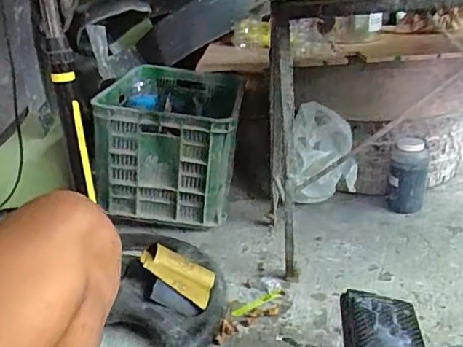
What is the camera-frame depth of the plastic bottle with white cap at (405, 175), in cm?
127.4
